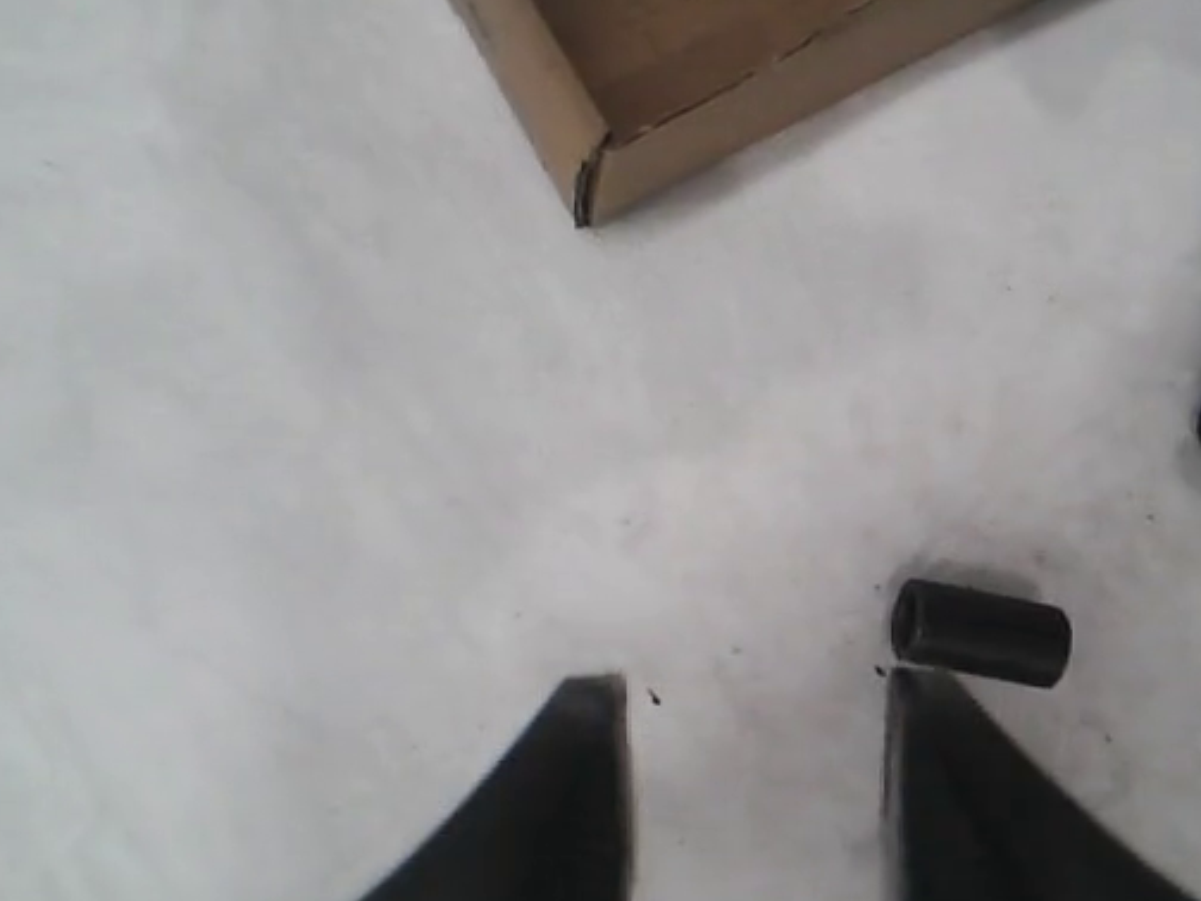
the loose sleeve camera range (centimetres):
25
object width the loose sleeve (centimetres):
2
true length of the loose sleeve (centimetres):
4
